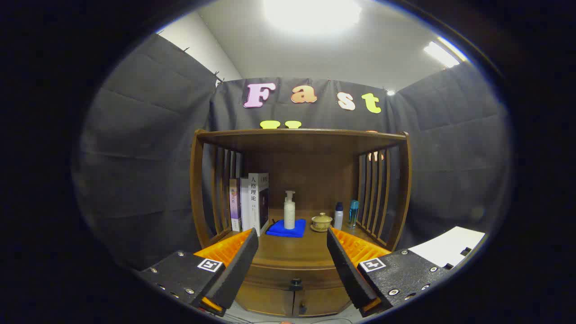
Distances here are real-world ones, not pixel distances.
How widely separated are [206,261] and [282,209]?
60.4 cm

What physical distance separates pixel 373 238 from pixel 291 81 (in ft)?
4.848

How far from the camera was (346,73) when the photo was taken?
2.013 metres

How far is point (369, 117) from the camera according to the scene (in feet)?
3.566

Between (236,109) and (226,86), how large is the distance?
1.278 ft

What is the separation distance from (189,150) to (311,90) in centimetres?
117.1

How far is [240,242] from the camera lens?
0.371 ft

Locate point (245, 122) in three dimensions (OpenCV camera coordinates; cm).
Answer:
(-38.0, -42.7, 111.7)

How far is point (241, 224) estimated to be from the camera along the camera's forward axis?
0.524 meters

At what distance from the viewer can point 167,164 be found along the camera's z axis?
729 millimetres

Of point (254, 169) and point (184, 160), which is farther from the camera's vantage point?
point (184, 160)

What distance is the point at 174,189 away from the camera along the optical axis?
768 millimetres

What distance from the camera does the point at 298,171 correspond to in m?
0.649

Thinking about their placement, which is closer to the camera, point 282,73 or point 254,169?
point 254,169

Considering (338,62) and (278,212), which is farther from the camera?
(338,62)

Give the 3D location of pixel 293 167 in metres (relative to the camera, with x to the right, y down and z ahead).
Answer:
(0.006, -0.004, 0.650)

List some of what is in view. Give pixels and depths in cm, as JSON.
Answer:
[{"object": "countertop", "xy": [293, 249], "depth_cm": 39.4}, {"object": "drawer", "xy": [294, 275], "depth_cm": 28.4}]

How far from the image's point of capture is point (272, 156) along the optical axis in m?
0.655
